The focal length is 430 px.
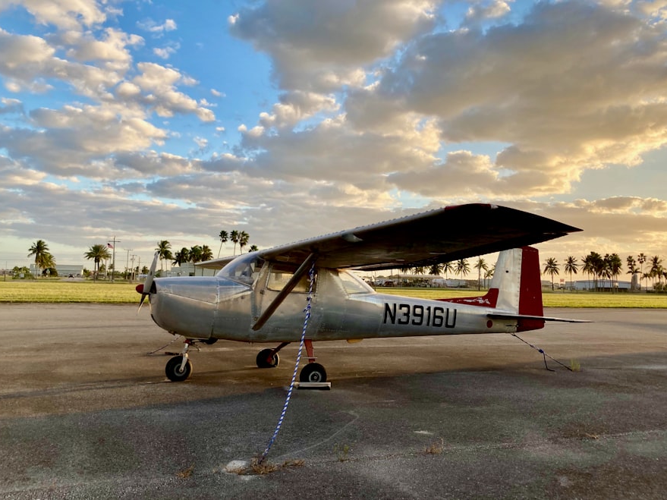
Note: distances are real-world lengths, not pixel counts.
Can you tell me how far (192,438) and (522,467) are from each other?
128 inches

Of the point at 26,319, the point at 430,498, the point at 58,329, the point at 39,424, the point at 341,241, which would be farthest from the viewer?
the point at 26,319

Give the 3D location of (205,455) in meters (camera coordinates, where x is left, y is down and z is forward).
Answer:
(1.19, 1.92, 4.07)

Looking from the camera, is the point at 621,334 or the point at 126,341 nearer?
the point at 126,341

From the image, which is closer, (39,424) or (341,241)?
(39,424)

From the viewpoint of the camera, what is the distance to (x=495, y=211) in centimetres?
471

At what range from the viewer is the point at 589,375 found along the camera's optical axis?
867cm

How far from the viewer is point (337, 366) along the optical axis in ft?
30.4

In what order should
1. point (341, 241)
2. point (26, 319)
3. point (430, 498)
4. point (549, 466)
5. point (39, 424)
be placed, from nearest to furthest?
point (430, 498)
point (549, 466)
point (39, 424)
point (341, 241)
point (26, 319)

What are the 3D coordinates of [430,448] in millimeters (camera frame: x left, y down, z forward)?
(-974, 1986, 4311)

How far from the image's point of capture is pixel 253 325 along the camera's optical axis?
7.36 m

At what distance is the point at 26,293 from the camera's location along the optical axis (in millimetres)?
37848

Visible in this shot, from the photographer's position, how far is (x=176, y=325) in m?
6.97

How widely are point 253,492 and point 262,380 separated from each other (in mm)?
4317

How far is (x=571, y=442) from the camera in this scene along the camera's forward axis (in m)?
4.63

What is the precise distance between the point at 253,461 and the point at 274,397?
8.11ft

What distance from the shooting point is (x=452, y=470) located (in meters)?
3.80

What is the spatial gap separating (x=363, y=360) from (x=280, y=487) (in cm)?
673

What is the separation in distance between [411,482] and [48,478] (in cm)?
295

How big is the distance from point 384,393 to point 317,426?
205cm

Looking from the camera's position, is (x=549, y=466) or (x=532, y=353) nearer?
(x=549, y=466)

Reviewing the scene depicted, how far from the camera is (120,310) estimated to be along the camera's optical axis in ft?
76.0

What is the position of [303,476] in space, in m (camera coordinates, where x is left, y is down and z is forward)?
(0.25, 1.90, 3.63)
